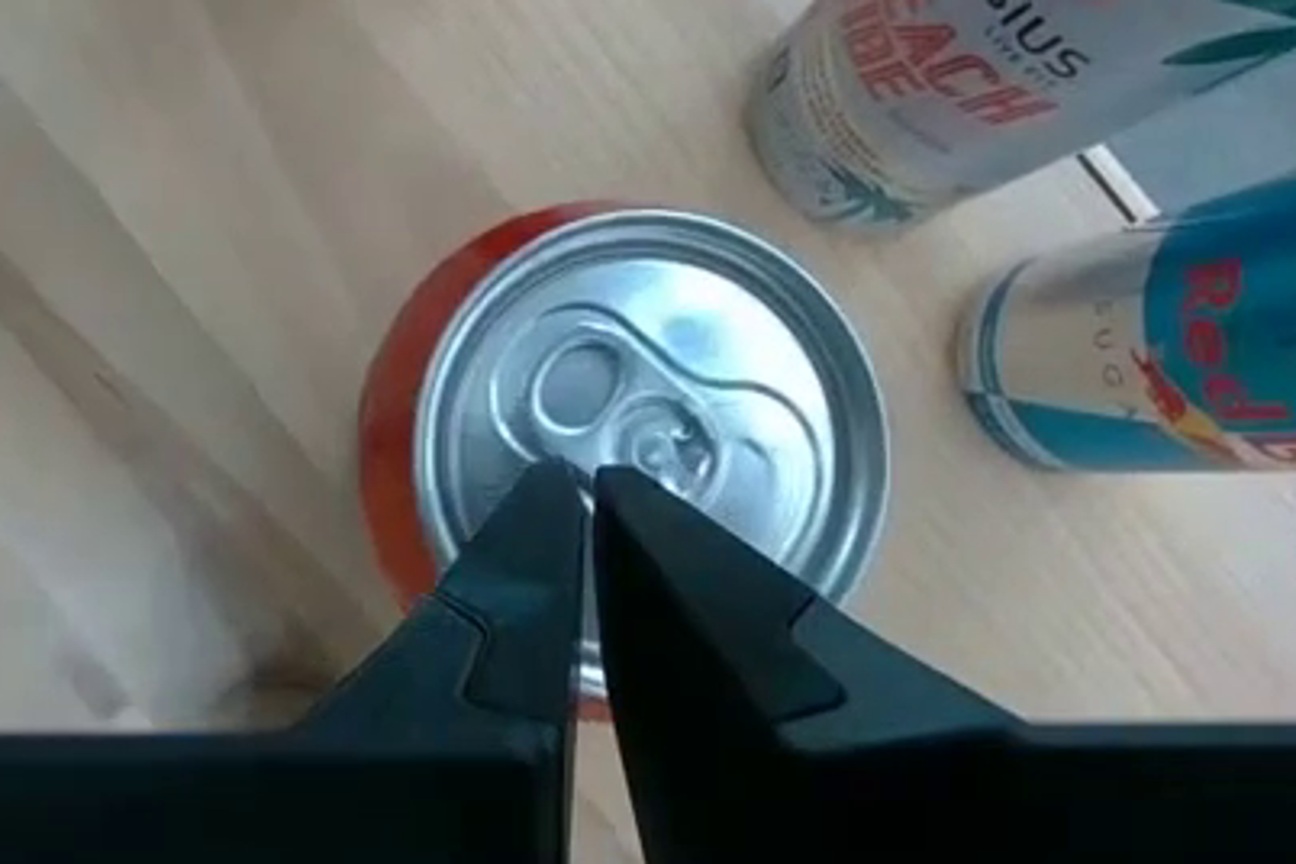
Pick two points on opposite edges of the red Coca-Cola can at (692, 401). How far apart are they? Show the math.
Physical size ≈ 6.3 cm
Opposite edges: (362, 403), (881, 400)
Apparent size = √((881 − 362)² + (403 − 400)²) = 519 px
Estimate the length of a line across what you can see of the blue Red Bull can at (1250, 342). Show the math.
Physical size ≈ 4.8 cm
Opposite edges: (1250, 191), (1250, 469)
Apparent size = 469 − 191 = 278 px
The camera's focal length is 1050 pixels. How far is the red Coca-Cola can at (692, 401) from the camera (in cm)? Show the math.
Distance = focal length × physical size / apparent size = 1050 × 6.3 / 519 = 12.7 cm
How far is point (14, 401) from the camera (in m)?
0.265
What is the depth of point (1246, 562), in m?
0.258
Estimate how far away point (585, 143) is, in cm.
24.7
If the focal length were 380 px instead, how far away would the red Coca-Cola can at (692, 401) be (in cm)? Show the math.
Distance = focal length × physical size / apparent size = 380 × 6.3 / 519 = 4.6 cm
